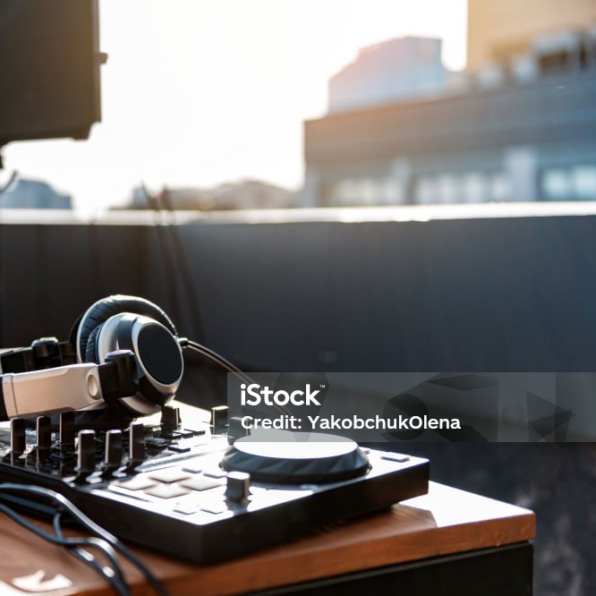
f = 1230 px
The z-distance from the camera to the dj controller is ninety-four centimetres.
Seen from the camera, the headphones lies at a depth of one hundred two centimetres.
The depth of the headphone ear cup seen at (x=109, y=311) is one hundred fourteen centimetres.
